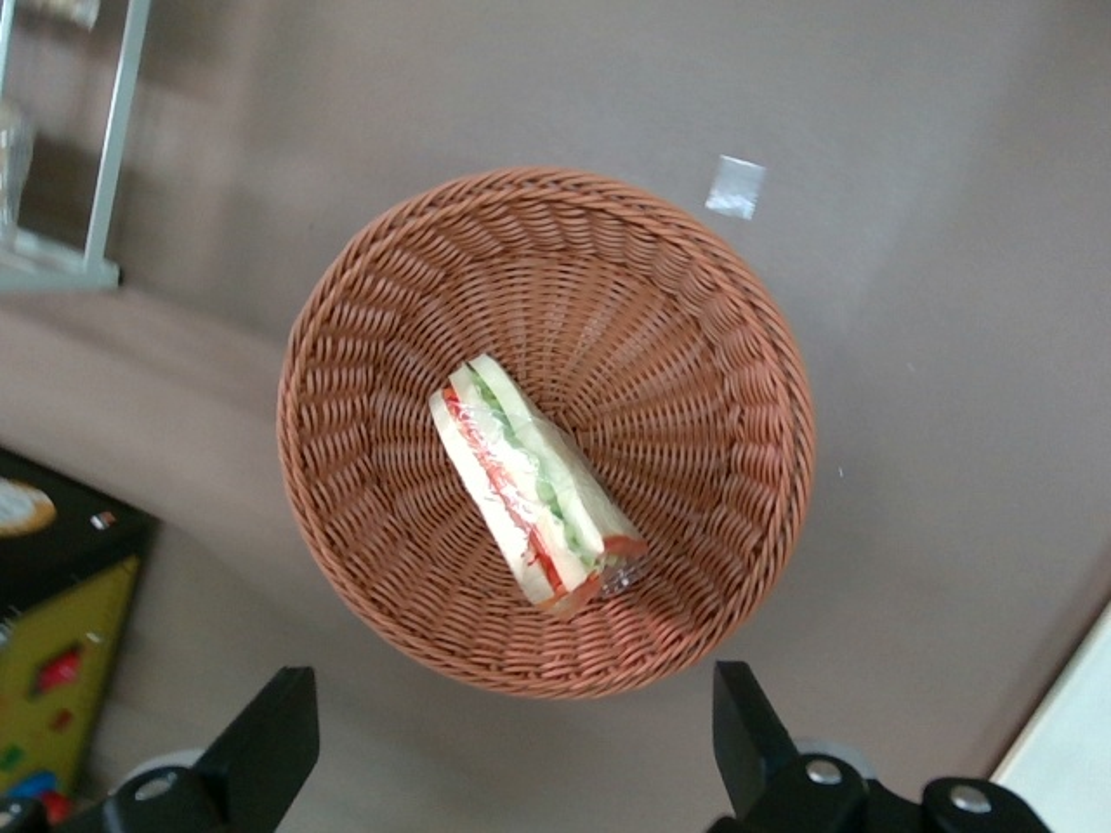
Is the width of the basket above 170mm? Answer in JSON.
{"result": true}
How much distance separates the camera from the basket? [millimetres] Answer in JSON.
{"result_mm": 376}
